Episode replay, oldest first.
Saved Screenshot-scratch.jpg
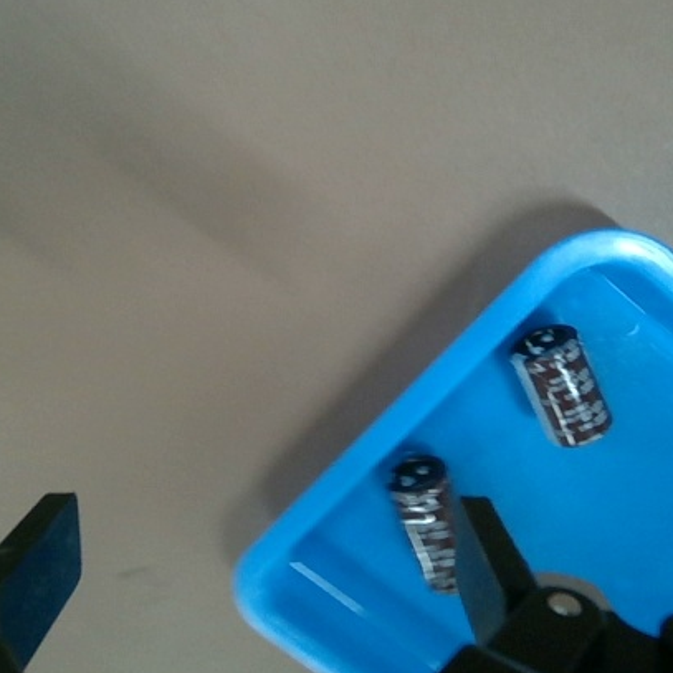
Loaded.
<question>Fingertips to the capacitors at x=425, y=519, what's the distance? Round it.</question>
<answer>~6 inches.</answer>
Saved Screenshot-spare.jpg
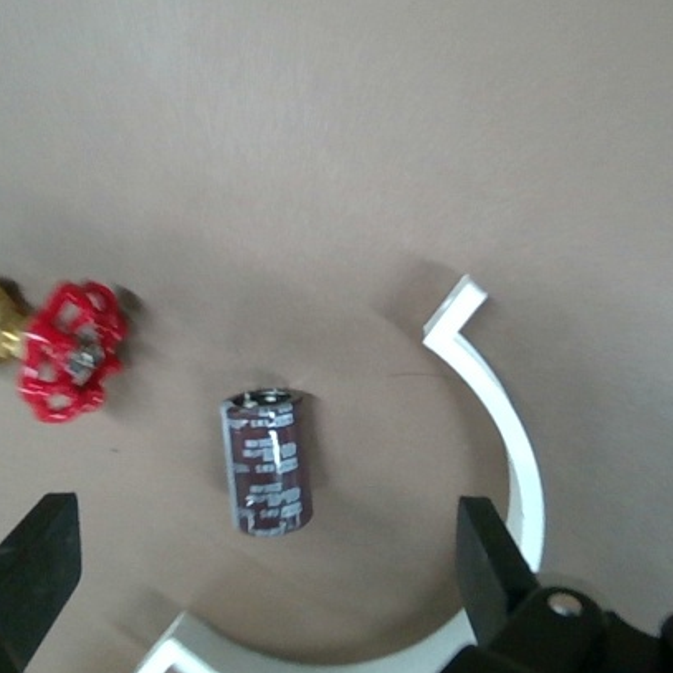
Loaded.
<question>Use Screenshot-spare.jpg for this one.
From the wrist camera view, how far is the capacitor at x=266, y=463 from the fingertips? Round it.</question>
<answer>~2 inches.</answer>
